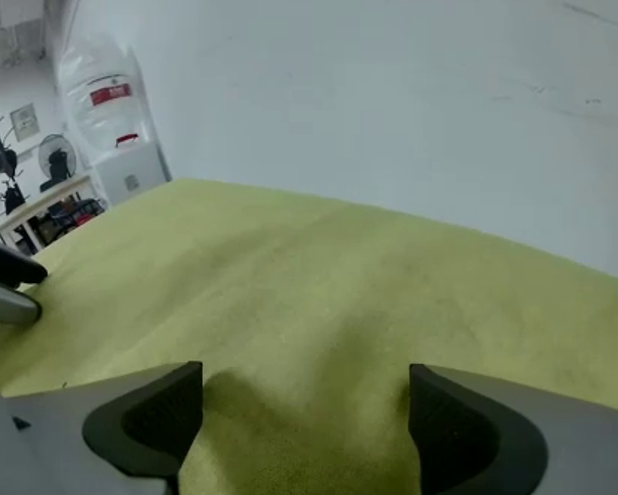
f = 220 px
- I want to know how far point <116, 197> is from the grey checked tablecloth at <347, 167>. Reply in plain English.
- I can't spot any grey checked tablecloth.
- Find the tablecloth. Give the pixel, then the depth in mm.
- <356, 275>, 161 mm
